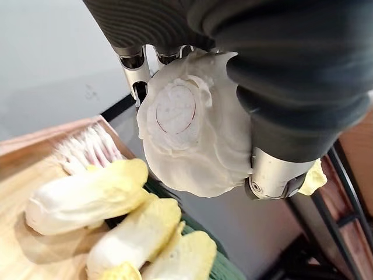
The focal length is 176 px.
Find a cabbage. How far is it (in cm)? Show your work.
Location: (192, 146)
Endpoints: (179, 60), (209, 197)
Apparent size = sqrt((209 - 179)**2 + (197 - 60)**2) = 140 px
Actual size ~ 8.0 cm
Depth = focal length * actual size / apparent size = 176 * 8.0 / 140 = 10.1 cm
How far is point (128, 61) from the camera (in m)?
0.116
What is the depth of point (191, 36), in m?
0.084
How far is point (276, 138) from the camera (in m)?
0.071
